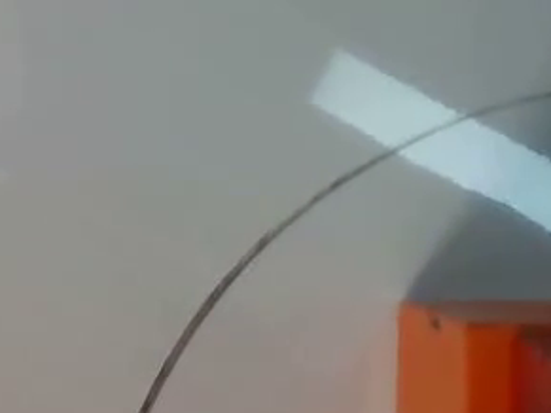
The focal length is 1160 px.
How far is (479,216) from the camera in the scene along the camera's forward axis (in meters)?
0.193

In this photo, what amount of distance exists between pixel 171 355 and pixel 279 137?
0.131 feet

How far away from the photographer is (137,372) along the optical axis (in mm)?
192

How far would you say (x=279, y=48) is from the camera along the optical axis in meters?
0.193

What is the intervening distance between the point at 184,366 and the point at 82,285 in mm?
21

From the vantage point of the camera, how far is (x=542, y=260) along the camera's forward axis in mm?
193

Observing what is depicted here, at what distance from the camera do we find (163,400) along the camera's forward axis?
0.192 metres

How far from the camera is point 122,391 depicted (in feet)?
0.630

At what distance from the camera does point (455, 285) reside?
0.631 ft

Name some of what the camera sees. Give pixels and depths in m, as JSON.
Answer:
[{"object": "circle", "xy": [218, 290], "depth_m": 0.192}]

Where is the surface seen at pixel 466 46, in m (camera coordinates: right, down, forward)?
(0.032, -0.027, 0.193)

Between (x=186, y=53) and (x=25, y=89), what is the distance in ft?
0.087

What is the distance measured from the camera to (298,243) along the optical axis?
0.192 metres

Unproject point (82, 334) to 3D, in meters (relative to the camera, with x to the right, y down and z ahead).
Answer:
(-0.031, 0.021, 0.192)

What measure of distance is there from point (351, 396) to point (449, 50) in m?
0.060
